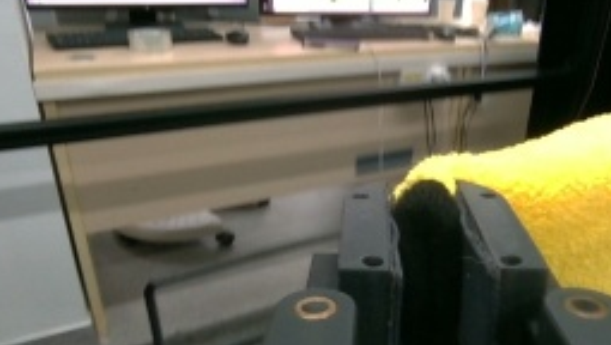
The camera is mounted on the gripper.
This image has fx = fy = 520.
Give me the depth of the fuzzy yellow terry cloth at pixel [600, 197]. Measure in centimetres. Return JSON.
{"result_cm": 11.9}
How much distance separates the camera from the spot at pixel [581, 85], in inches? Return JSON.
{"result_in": 55.0}
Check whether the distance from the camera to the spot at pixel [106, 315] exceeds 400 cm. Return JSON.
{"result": false}
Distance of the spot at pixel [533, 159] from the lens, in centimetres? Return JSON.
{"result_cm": 11.9}
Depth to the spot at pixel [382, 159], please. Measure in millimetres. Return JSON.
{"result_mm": 1664}
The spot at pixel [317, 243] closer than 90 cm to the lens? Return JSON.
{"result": false}
